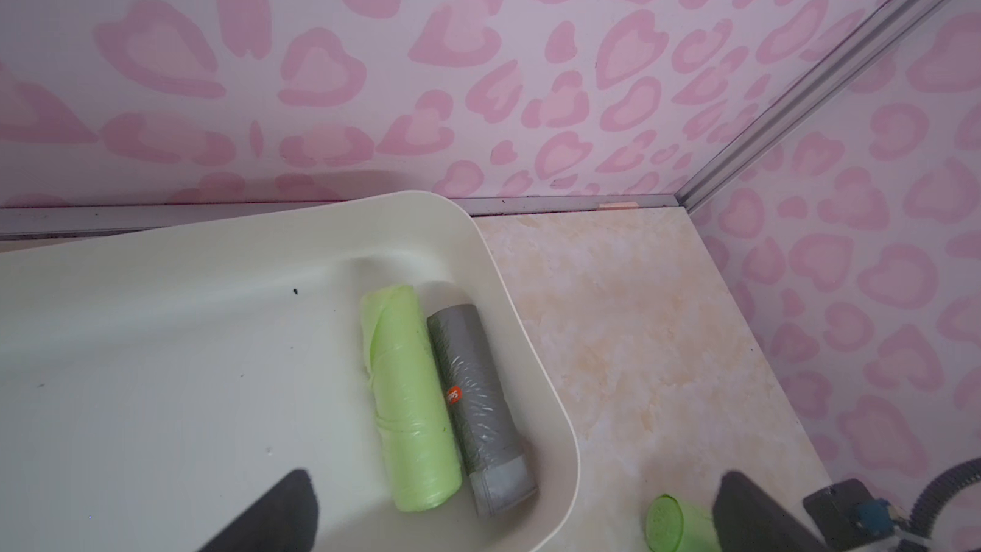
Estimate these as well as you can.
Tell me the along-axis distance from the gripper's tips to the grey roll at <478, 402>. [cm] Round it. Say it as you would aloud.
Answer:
seventeen centimetres
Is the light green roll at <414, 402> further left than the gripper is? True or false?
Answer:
true
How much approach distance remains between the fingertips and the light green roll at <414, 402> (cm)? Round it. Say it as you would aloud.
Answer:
fifteen centimetres
